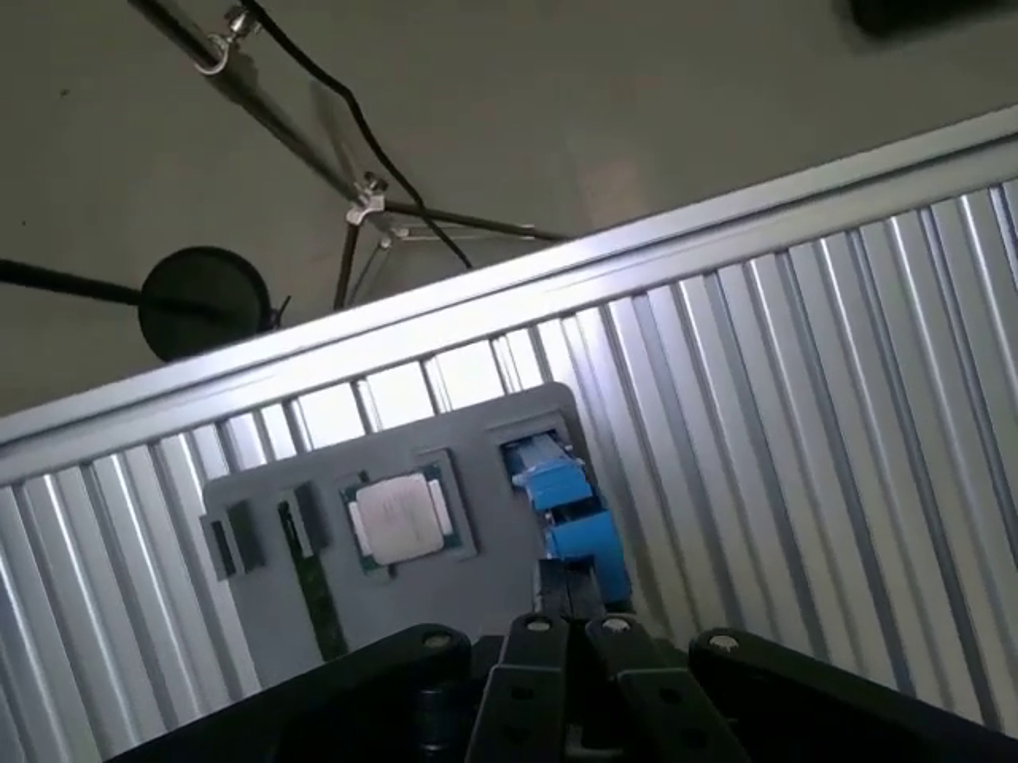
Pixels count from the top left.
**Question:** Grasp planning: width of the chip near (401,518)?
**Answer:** 5.1 centimeters.

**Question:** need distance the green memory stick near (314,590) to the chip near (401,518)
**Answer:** 6.0 centimeters.

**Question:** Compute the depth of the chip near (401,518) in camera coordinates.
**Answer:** 32.5 centimeters.

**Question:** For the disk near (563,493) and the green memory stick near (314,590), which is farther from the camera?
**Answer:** The green memory stick.

